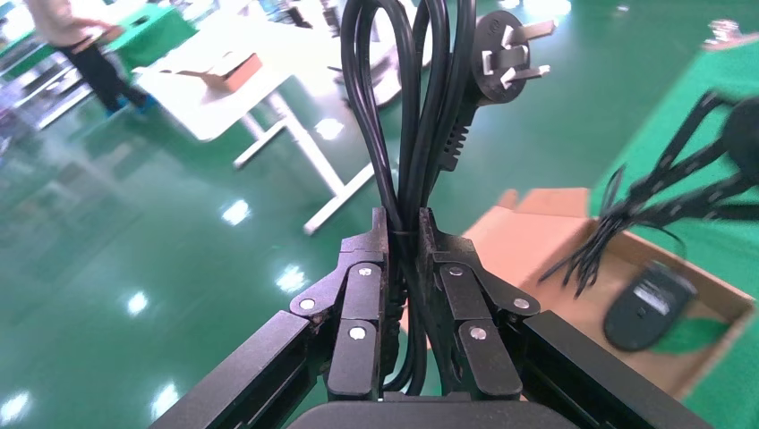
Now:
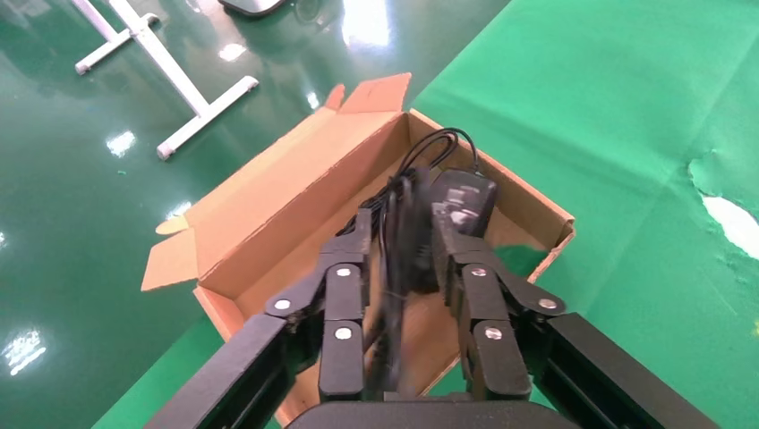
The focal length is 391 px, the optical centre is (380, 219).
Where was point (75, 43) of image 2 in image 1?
[233, 144]
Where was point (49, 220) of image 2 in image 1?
[223, 288]
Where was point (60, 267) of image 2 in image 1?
[234, 328]
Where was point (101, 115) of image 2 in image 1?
[256, 201]
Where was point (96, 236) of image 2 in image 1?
[260, 302]
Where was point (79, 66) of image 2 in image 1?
[236, 163]
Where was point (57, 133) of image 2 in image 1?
[224, 217]
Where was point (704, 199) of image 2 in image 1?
out of view
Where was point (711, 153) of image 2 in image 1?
out of view
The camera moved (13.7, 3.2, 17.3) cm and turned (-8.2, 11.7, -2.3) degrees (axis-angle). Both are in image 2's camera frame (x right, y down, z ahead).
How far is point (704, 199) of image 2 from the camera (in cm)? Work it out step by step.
Same point in image 1: out of view, so can't triangulate
Estimated depth ≈ 31.7 cm
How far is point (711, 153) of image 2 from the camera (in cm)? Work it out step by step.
Same point in image 1: out of view, so can't triangulate
Estimated depth ≈ 33.4 cm
